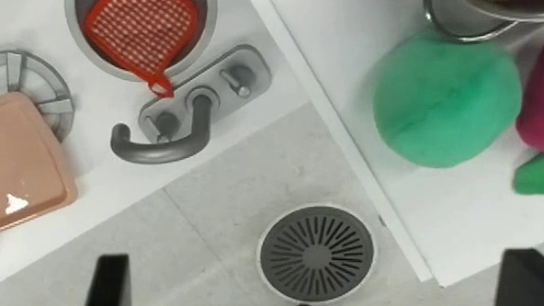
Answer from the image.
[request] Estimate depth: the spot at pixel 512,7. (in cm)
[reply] The depth is 31.5 cm.
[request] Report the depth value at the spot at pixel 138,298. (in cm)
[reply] 139.2 cm from the camera.
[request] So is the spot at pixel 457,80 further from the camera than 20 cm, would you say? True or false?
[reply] True.
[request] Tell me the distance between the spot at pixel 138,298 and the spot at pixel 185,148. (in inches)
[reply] That's roughly 33.6 in.
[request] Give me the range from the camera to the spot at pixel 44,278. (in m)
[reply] The camera is 1.365 m from the spot at pixel 44,278.
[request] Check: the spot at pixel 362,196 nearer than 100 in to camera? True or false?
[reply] True.
